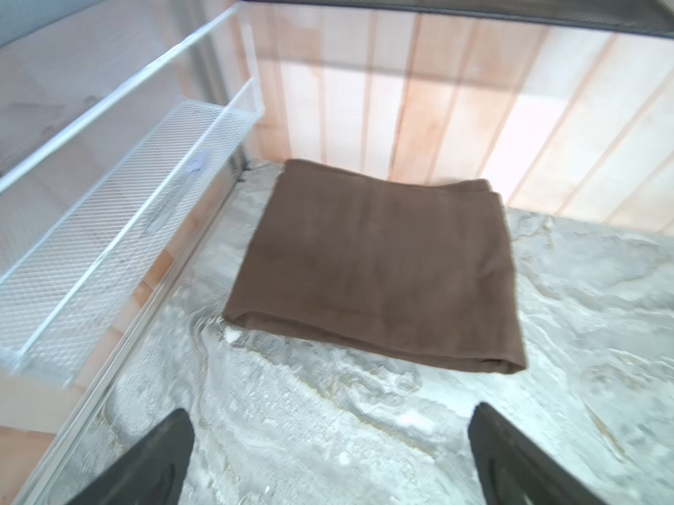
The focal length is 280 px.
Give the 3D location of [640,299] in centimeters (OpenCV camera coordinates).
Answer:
(38.6, 5.6, 36.9)

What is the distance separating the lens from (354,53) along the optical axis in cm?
38.3

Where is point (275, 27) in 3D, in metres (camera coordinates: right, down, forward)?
(-0.083, -0.280, 0.384)

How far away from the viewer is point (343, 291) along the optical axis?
34.7 cm

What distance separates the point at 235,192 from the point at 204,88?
0.150 metres

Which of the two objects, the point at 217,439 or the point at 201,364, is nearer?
the point at 217,439

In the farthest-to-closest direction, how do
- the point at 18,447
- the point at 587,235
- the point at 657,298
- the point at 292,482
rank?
the point at 587,235 → the point at 657,298 → the point at 18,447 → the point at 292,482

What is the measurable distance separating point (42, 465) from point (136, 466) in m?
0.414

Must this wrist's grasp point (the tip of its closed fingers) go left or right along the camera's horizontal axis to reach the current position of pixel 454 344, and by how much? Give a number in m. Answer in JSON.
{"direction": "right", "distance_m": 0.124}

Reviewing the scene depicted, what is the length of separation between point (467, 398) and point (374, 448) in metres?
0.113

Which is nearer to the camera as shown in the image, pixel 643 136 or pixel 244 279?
pixel 244 279

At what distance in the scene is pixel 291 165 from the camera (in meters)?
0.432

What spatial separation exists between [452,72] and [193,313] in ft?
1.447

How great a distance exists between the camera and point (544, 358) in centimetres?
32.8

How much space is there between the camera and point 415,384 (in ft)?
1.030

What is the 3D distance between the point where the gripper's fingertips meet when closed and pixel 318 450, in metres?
0.227

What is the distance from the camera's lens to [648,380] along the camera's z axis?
0.314m

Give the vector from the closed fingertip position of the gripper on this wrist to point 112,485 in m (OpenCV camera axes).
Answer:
(-0.048, -0.004, -0.032)

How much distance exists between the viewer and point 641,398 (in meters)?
0.304

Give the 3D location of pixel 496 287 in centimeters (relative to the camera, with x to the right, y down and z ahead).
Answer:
(18.0, 3.8, 32.5)

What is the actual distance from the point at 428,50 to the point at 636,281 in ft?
1.287

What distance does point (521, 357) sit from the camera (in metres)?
0.270

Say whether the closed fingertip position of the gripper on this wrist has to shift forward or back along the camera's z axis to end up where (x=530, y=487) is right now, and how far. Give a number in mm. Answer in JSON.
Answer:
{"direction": "back", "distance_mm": 27}

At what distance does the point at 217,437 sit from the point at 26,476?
0.228 meters

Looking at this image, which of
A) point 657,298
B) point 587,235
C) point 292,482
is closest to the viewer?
point 292,482

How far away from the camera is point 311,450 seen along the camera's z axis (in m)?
0.277

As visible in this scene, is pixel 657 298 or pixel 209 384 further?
pixel 657 298
